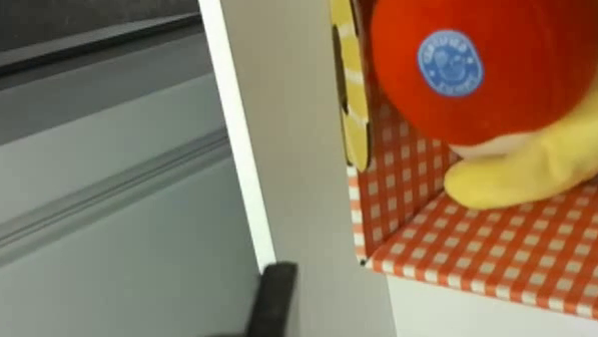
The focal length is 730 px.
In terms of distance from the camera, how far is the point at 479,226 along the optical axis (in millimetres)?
308

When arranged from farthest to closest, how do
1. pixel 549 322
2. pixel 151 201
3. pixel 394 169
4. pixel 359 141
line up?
pixel 151 201 > pixel 549 322 > pixel 394 169 > pixel 359 141

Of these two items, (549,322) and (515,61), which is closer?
(515,61)

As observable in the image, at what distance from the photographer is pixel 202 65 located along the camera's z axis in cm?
54.3

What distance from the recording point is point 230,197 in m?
0.508

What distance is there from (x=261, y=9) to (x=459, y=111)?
14.1 cm

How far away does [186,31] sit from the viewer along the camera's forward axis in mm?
852

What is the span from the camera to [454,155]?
0.342 meters

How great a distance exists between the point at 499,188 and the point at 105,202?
0.778 feet

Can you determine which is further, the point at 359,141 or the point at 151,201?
the point at 151,201

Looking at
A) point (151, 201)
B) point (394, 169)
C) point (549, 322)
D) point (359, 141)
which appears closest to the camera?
point (359, 141)

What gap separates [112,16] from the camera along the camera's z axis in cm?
168.3

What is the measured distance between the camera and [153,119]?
458 mm

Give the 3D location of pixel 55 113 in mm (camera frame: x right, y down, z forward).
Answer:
(-147, -33, 459)

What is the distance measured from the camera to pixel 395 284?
443 mm

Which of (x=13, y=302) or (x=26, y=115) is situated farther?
(x=26, y=115)

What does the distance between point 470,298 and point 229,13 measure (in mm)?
207

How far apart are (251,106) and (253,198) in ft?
0.149

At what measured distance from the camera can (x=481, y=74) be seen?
23.0 cm

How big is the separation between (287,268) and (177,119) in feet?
1.095

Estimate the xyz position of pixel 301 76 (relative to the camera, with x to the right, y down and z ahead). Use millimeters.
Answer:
(1, -46, 373)

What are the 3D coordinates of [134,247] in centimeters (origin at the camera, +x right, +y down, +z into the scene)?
(-9.8, 4.7, 44.7)

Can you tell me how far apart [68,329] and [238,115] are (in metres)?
0.165
